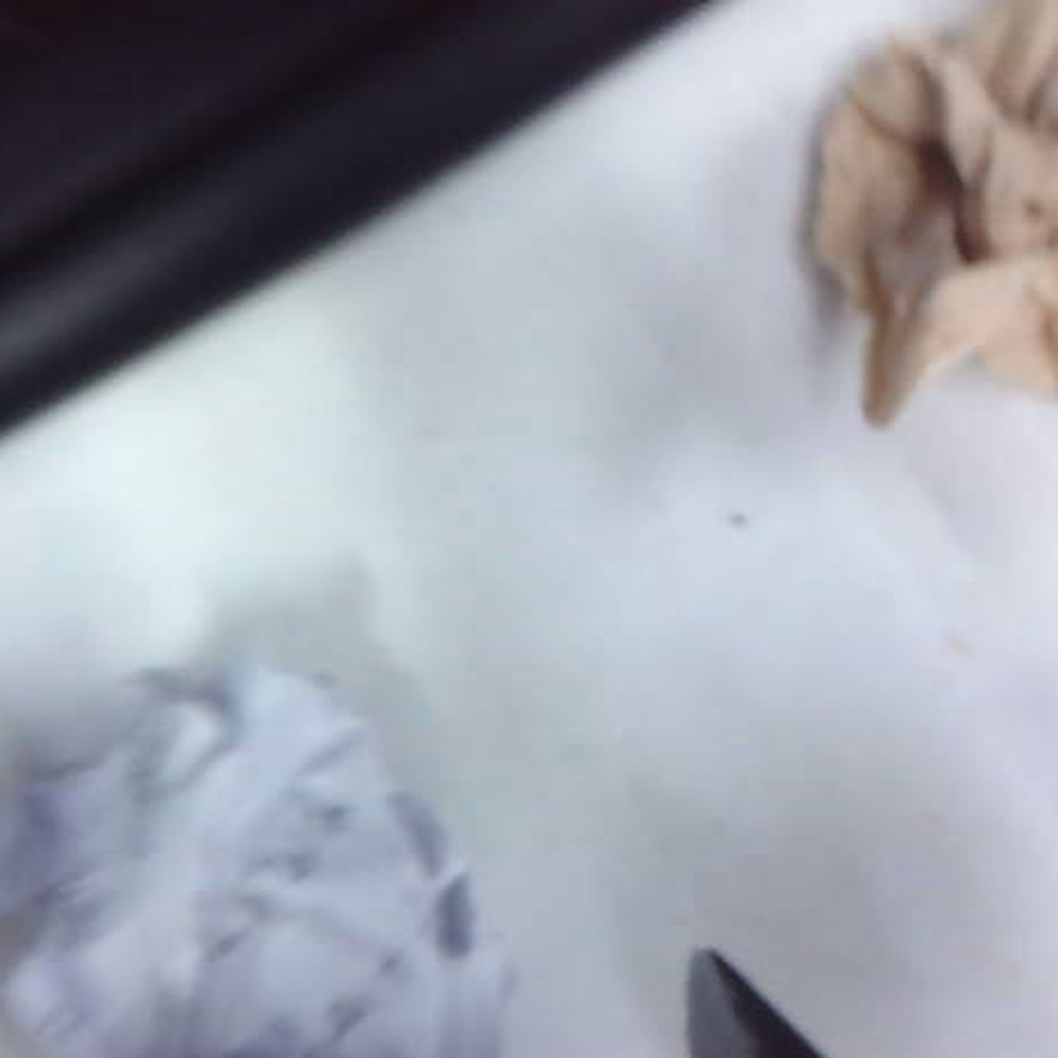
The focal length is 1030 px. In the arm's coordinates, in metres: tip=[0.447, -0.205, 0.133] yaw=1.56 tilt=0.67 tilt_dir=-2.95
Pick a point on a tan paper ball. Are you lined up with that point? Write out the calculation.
Tan paper ball: at (970, 194)
Spot straight below the gripper: (299, 947)
Error right in the image: about 0.074 m
Error up in the image: about 0.086 m
Image right, in the arm's axes = (cos(yaw), sin(yaw)) = (cos(1.56), sin(1.56)) = (0.011, 1.000)
Image up, in the arm's axes = (-sin(yaw), cos(yaw)) = (-1.000, 0.011)
Move = error right * image right + error up * image up = 0.074 * (0.011, 1.000) + 0.086 * (-1.000, 0.011) = (-0.085, 0.075) m
Goal = tip + move = (0.447, -0.205) + (-0.085, 0.075) = (0.362, -0.130) m
Distance to move = sqrt((-0.085)^2 + 0.075^2) = 0.113 m
Lined up (within 0.02 m)? 0.113 >= 0.02, so no
